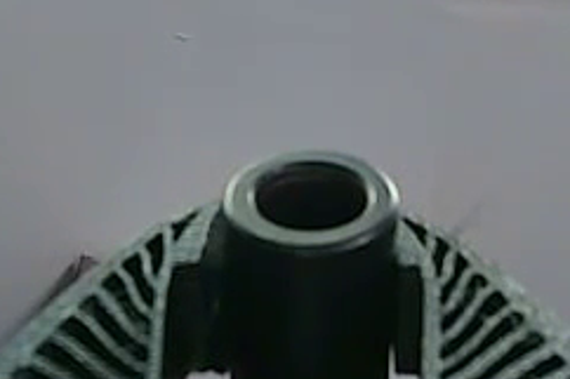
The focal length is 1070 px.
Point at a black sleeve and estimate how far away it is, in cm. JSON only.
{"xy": [307, 316], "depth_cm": 12.1}
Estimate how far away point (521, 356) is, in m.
0.10
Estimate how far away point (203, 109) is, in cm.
50.5
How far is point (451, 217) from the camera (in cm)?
56.9
